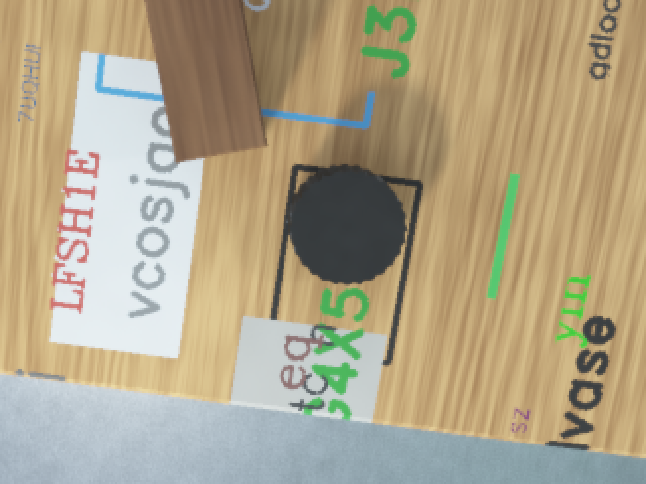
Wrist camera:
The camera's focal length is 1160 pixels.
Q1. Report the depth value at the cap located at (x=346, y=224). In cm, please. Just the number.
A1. 33.6

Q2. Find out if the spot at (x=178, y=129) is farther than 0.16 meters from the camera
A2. Yes.

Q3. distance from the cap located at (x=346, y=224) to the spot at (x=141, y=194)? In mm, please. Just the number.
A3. 62

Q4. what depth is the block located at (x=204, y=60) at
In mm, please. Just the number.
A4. 313

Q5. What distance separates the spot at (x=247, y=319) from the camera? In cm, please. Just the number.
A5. 35.5

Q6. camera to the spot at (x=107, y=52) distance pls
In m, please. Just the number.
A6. 0.337

